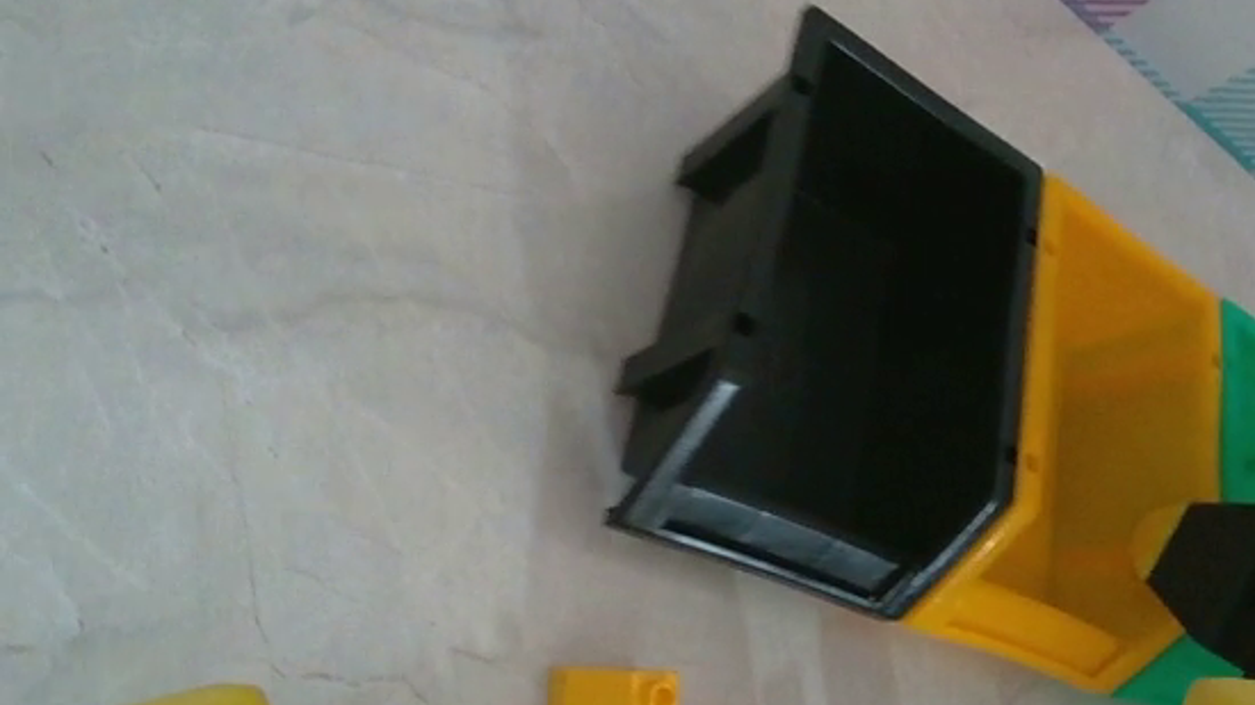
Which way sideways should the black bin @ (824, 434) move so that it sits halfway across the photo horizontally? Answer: Left.
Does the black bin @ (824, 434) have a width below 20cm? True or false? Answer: True.
